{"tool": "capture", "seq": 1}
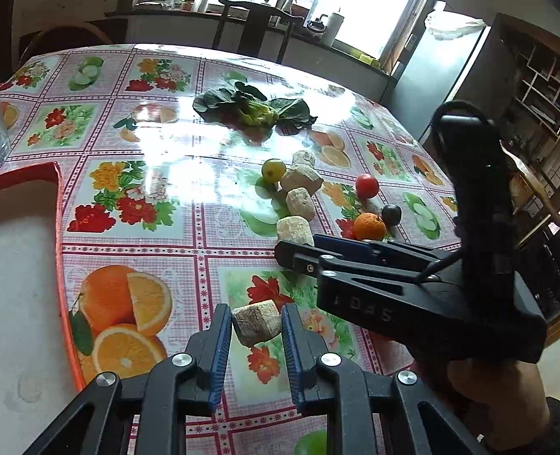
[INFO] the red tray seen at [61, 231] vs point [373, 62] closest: The red tray seen at [61, 231]
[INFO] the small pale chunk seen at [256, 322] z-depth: 11 centimetres
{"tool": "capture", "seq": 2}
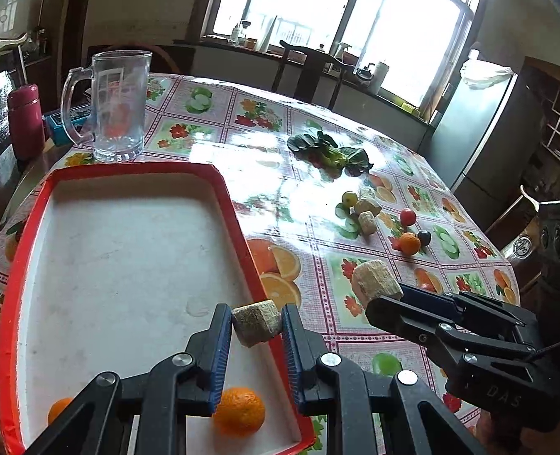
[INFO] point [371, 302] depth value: 14 centimetres
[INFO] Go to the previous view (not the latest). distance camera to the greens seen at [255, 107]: 31 centimetres
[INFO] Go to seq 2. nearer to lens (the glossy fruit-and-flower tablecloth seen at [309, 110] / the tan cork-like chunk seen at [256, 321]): The tan cork-like chunk
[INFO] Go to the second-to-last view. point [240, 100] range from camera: 32 centimetres
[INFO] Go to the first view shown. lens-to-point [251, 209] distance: 23 centimetres
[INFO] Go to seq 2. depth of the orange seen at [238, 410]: 12 centimetres
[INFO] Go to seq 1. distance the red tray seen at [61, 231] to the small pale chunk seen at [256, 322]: 14 centimetres
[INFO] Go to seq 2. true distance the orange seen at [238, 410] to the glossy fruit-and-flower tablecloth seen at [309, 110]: 60 centimetres
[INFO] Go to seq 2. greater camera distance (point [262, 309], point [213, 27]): Point [213, 27]
